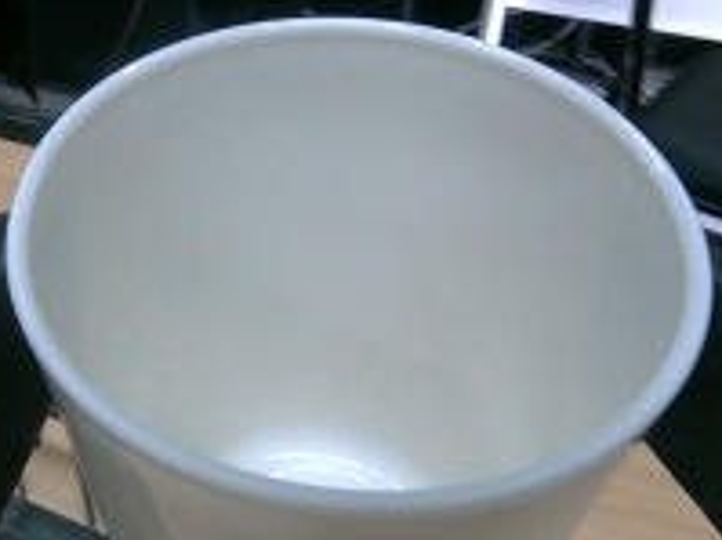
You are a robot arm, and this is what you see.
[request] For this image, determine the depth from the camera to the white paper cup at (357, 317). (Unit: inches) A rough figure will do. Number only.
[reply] 5
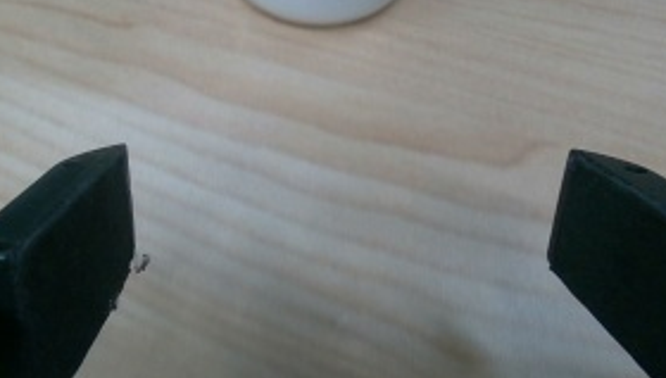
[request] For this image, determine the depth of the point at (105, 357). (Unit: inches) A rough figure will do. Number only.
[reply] 5
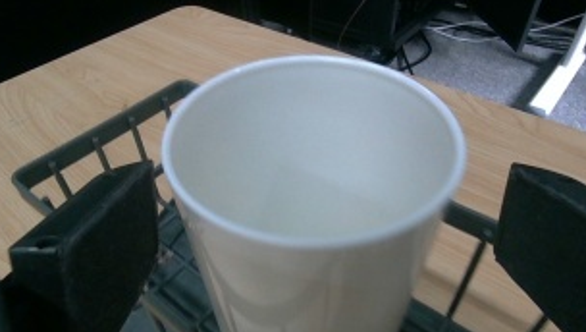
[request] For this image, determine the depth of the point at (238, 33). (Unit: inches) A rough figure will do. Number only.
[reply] 19
